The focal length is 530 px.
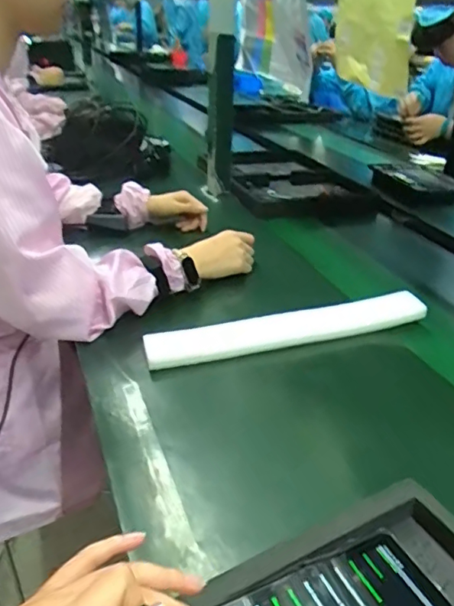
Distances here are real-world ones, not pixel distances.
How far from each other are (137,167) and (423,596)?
1133 mm

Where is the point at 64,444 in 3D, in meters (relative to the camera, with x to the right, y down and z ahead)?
(-0.262, 0.231, 0.865)

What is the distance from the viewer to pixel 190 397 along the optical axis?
624 mm

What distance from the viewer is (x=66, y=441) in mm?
867

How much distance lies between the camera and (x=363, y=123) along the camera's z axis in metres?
2.19

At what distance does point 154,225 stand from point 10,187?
0.40 m

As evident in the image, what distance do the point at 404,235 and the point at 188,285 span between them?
0.58 metres

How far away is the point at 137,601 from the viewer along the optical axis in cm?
27.1

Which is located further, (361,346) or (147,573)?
(361,346)

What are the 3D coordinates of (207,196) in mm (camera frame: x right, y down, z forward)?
(-41, -235, 1183)

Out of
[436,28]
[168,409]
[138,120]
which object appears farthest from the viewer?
[436,28]

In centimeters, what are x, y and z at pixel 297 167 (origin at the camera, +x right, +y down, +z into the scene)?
(18.5, -35.0, 136.7)

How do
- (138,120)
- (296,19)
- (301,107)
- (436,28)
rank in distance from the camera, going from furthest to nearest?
(301,107) → (436,28) → (138,120) → (296,19)

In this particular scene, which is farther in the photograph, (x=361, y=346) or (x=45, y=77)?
(x=45, y=77)

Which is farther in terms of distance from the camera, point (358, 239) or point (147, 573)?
point (358, 239)

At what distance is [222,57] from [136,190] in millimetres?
325

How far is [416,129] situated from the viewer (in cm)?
173.9

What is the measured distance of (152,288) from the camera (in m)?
0.74

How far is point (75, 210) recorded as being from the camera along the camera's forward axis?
977 mm

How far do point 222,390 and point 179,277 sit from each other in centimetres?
20.7

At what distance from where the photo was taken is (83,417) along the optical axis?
871mm

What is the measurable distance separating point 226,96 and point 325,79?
147.1 cm

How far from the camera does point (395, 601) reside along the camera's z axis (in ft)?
1.16
